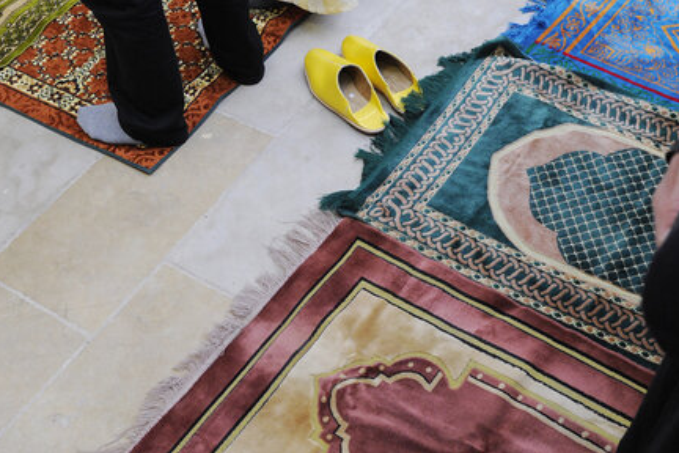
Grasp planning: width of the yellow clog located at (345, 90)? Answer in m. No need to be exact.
0.1 m
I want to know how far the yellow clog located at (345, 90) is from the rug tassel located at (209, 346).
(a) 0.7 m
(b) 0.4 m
a
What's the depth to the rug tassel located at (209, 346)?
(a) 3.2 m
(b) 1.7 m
b
